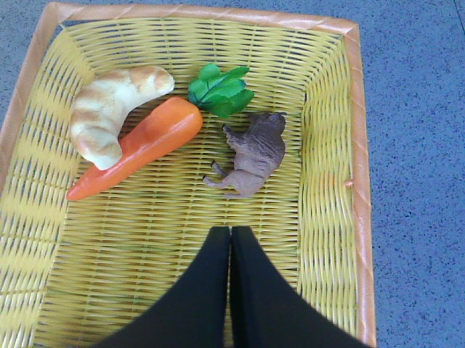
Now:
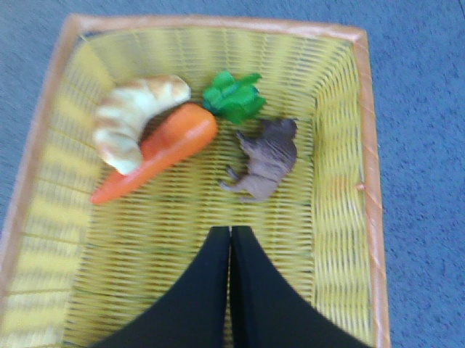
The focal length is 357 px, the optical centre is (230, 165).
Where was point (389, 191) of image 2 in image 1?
[378, 186]
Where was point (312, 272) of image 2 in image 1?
[298, 270]
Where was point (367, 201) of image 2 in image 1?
[355, 199]
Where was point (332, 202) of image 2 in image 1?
[319, 199]
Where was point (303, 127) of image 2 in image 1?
[291, 121]
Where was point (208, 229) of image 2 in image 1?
[192, 227]
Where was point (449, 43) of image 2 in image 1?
[440, 37]
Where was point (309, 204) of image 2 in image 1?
[296, 201]
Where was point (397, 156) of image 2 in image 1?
[387, 153]
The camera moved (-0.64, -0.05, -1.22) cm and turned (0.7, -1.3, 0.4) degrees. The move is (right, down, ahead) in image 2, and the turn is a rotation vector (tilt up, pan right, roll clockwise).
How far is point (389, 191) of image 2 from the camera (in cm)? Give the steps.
In image 1: (378, 186)
Lens distortion: small
Corrected for the turn = (378, 186) rotated by (-0.7, 1.3, -0.4) degrees = (388, 190)
Shift in x = 388 - 389 = -1 px, too small to triangulate
Estimated depth: about 35.7 cm
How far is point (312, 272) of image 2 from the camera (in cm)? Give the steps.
In image 1: (298, 270)
Lens distortion: small
Corrected for the turn = (298, 270) rotated by (-0.7, 1.3, -0.4) degrees = (307, 275)
Shift in x = 307 - 312 = -5 px, too small to triangulate
Estimated depth: about 32.5 cm
